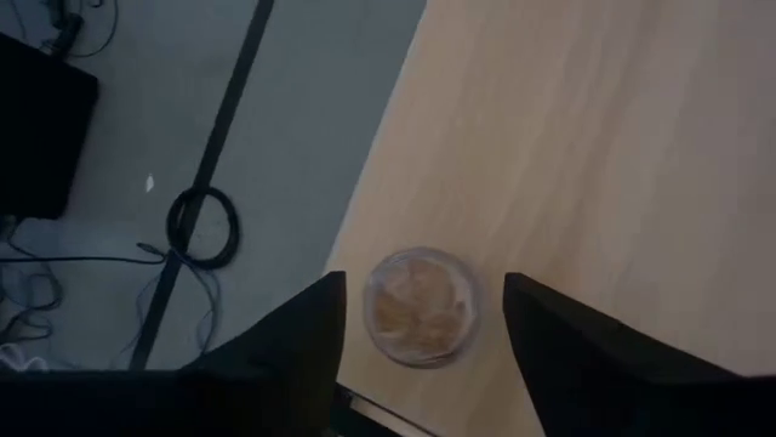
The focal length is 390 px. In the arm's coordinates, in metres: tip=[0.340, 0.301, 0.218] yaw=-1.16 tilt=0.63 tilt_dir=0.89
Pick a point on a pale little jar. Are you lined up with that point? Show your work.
Pale little jar: at (418, 307)
Spot straight below the gripper: (462, 295)
Gap right in the picture: about -0.019 m
Gap up in the picture: about -0.005 m
Picture right, in the arm's axes = (cos(yaw), sin(yaw)) = (cos(-1.16), sin(-1.16)) = (0.399, -0.917)
Picture up, in the arm's axes = (-sin(yaw), cos(yaw)) = (0.917, 0.399)
Move = gap right * picture right + gap up * picture up = -0.019 * (0.399, -0.917) + (-0.005) * (0.917, 0.399) = (-0.012, 0.015) m
Goal = tip + move = (0.340, 0.301) + (-0.012, 0.015) = (0.328, 0.316) m
Distance to move = sqrt((-0.012)^2 + 0.015^2) = 0.019 m
Lined up (within 0.02 m)? 0.019 < 0.02, so yes
